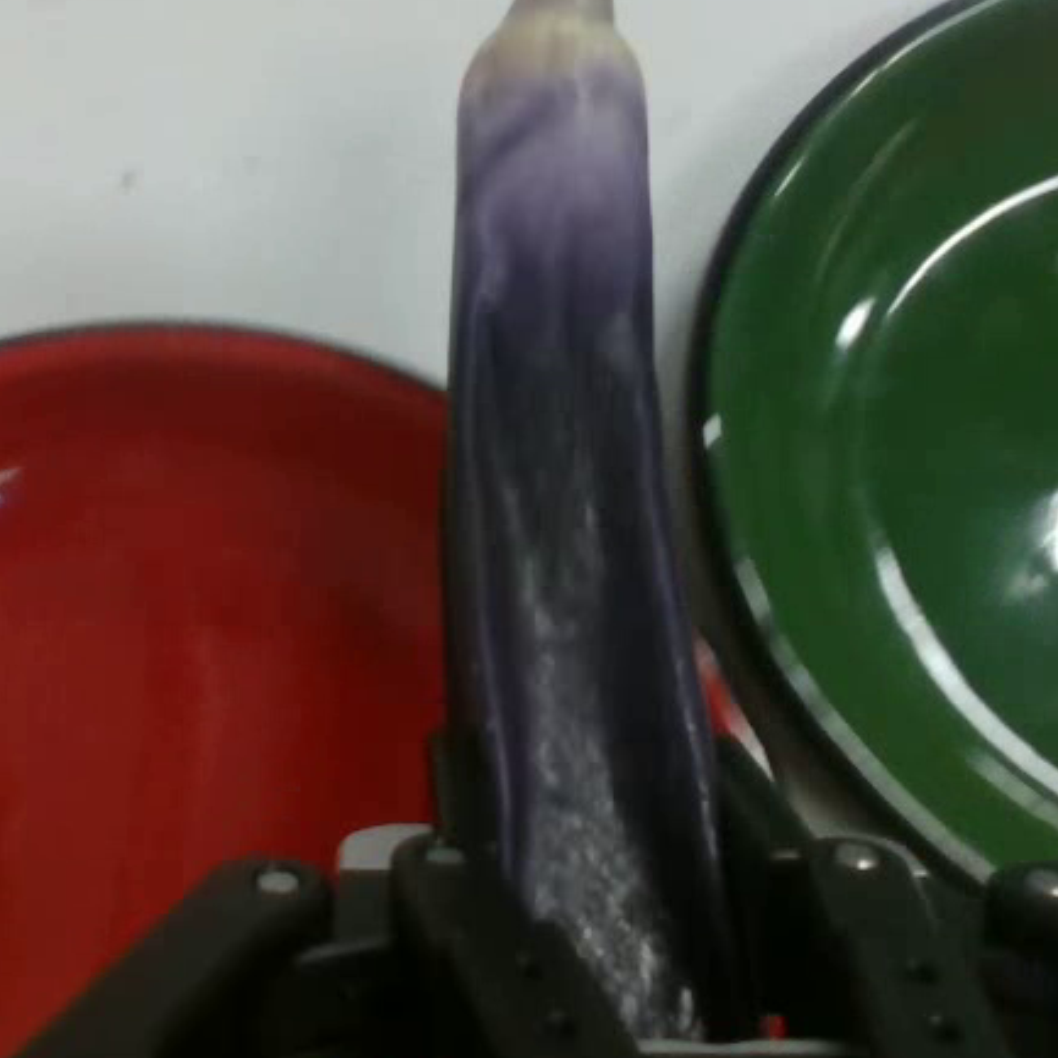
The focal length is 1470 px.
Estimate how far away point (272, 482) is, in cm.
30.5
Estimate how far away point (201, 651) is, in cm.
30.3
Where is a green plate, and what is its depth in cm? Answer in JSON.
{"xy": [929, 524], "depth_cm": 28.9}
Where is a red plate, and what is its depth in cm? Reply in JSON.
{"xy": [167, 621], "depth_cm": 30.6}
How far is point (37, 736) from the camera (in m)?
0.302
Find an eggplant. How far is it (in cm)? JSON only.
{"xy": [570, 597], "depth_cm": 17.0}
